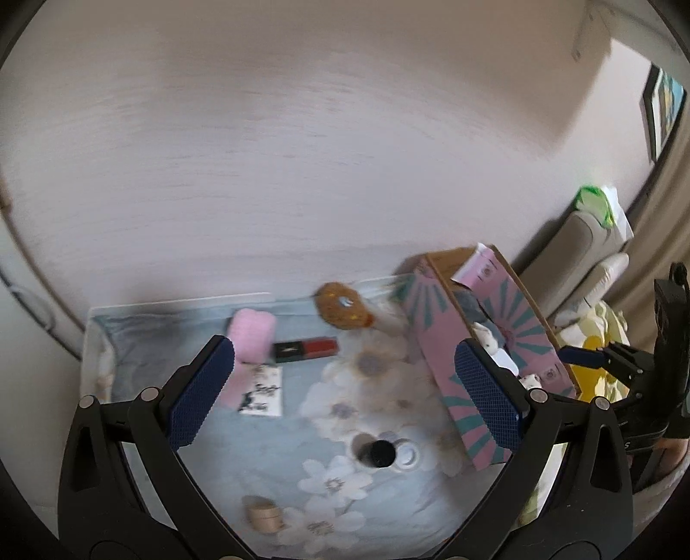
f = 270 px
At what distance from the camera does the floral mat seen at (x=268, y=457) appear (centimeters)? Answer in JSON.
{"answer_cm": 23.3}

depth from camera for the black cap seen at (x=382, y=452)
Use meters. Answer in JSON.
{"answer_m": 0.246}

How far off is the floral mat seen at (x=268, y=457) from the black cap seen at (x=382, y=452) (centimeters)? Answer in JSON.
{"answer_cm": 12.9}

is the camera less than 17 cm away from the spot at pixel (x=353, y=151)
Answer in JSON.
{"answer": false}

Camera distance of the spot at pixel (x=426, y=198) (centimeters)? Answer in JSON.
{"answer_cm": 30.9}

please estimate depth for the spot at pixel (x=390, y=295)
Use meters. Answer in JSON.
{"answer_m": 0.425}

